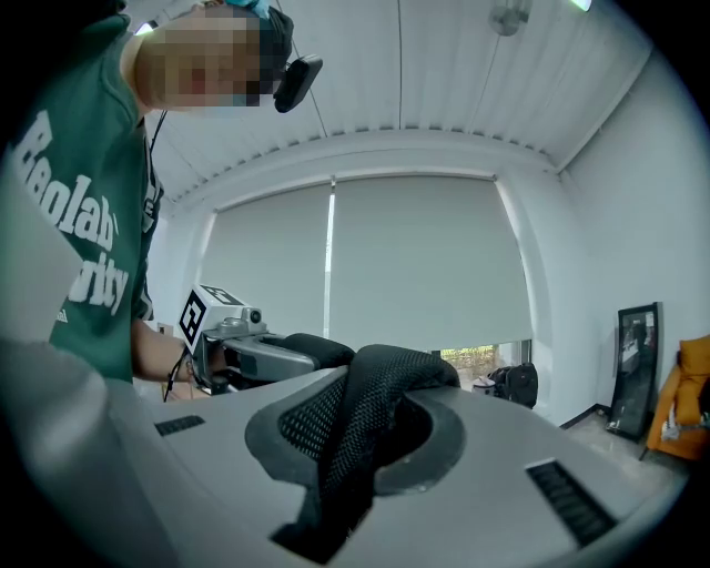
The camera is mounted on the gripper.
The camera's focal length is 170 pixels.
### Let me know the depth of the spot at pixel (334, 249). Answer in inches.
Roughly 59.7 inches.

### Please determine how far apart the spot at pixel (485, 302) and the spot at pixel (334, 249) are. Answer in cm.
Roughly 143.3 centimeters.

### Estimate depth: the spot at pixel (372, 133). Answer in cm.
Roughly 140.4 centimeters.

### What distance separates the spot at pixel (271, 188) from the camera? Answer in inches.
Roughly 68.2 inches.

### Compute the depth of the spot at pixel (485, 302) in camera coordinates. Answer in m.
Roughly 1.229 meters.

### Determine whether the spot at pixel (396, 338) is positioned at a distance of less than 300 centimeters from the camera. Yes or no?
Yes.

